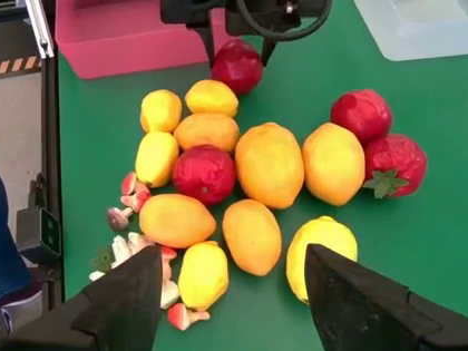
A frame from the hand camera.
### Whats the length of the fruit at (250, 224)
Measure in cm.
around 7.6 cm

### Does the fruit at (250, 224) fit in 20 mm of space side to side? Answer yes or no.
no

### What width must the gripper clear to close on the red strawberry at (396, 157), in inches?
around 2.5 in

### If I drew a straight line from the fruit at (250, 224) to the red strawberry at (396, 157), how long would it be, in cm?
around 18.1 cm

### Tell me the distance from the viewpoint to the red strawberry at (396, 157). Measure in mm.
around 396 mm

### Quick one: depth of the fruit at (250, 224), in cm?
around 36.5 cm

